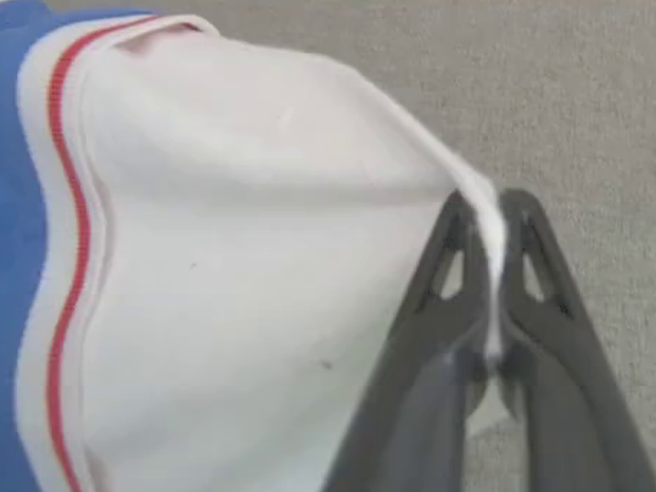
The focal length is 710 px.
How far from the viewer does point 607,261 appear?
234 millimetres

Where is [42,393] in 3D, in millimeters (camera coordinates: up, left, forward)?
(-31, 60, 171)

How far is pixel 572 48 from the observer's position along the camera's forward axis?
0.28 metres

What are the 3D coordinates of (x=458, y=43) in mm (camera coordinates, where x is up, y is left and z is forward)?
(88, -56, 297)

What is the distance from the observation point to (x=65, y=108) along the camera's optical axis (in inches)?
6.23

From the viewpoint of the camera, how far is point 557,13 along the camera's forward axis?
11.70 inches

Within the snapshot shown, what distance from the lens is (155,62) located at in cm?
16.2

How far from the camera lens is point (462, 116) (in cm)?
27.5

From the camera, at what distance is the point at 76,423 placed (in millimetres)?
169

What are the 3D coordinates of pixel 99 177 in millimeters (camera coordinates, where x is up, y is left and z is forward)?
(15, 48, 163)

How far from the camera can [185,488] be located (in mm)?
167

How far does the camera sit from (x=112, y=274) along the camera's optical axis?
166 millimetres
